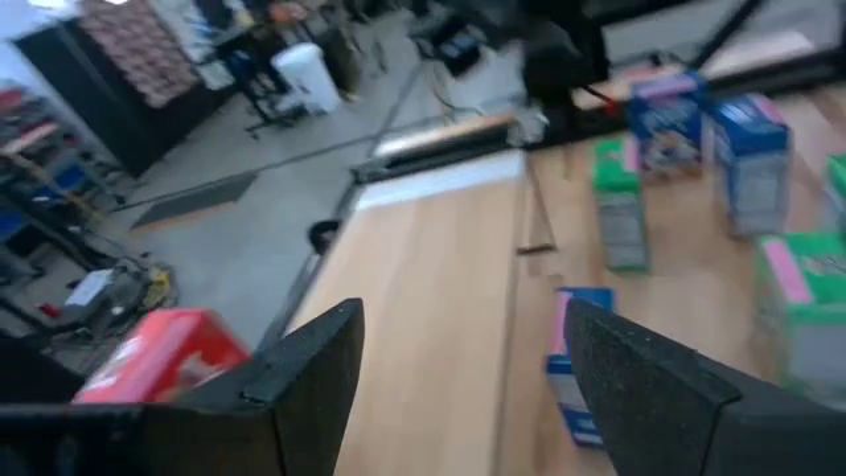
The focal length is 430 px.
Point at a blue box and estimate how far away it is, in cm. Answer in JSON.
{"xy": [750, 127], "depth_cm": 37.0}
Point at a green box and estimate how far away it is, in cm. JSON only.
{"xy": [617, 185], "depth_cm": 38.9}
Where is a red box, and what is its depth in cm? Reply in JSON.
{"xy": [180, 349], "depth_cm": 20.1}
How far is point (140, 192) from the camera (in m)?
4.417
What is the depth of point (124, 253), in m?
3.125
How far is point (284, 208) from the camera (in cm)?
296.4
